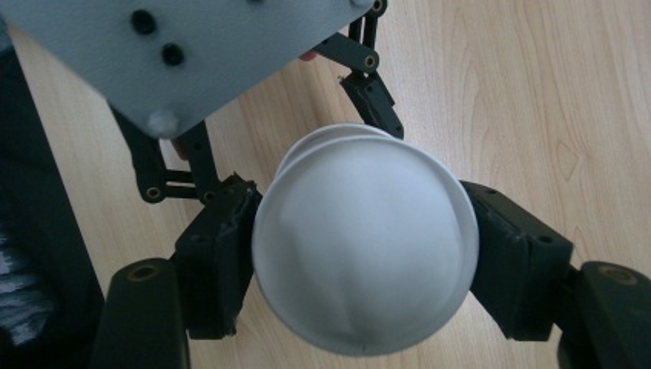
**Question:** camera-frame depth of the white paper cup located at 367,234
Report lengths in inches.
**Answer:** Close to 3 in.

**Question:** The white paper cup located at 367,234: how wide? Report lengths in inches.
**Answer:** About 2 in.

